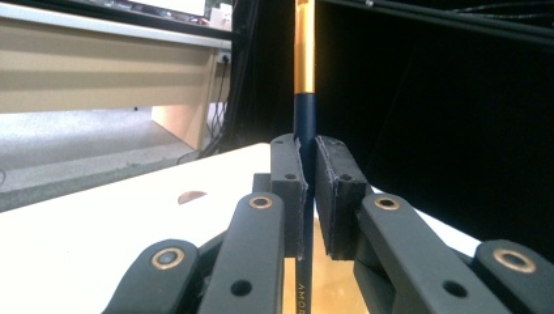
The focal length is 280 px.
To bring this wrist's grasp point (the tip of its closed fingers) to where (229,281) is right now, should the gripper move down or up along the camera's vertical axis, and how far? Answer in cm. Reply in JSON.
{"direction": "down", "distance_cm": 2.0}

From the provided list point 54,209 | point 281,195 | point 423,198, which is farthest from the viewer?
point 423,198

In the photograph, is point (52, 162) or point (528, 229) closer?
point (528, 229)

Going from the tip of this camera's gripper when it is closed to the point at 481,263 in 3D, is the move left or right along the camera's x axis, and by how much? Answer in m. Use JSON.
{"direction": "right", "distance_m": 0.032}

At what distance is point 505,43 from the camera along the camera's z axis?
831 millimetres

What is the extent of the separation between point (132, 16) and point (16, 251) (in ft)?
3.019

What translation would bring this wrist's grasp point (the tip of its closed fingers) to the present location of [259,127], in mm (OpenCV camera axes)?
(-104, -159, 1394)

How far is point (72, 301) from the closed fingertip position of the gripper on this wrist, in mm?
203

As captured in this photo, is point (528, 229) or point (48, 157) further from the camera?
point (48, 157)

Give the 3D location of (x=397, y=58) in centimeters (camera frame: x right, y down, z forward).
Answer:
(43.2, -35.4, 101.0)

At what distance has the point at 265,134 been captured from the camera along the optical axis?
1.497m

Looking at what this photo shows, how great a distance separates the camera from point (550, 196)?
83.6cm

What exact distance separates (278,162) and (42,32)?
139.4 centimetres

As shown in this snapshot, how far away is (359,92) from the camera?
111.7cm

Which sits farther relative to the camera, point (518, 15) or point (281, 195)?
point (518, 15)

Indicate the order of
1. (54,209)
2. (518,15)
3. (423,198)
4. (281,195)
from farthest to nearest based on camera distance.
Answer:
(423,198) → (518,15) → (54,209) → (281,195)

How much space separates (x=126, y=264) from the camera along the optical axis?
235 mm

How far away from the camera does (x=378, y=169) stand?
113.5 cm

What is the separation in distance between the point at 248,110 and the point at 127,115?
120.7 cm

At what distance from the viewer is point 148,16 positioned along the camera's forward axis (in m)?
0.971

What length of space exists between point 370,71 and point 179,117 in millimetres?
1380

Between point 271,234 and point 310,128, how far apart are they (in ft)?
0.181

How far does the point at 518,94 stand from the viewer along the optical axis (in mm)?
837

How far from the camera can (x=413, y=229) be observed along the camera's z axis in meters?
0.064

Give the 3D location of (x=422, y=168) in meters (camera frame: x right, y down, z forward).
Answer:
(0.533, 0.040, 1.034)

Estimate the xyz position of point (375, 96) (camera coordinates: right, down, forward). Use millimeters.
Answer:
(377, -234, 1084)

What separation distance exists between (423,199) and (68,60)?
4.972ft
